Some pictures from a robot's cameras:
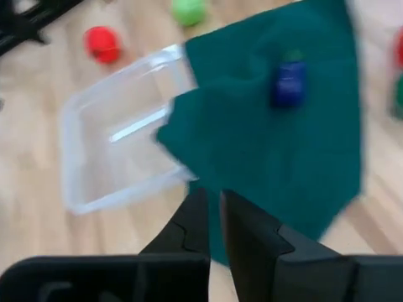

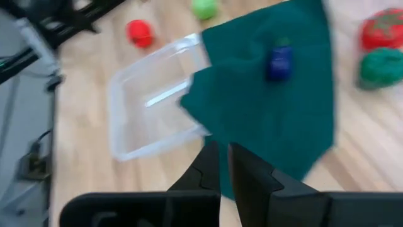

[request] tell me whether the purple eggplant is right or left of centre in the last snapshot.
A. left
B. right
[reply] B.
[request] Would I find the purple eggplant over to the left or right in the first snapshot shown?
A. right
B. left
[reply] A.
